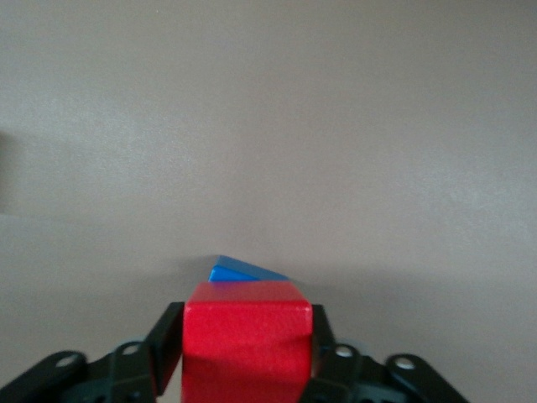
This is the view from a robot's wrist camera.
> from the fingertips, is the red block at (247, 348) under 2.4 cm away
No.
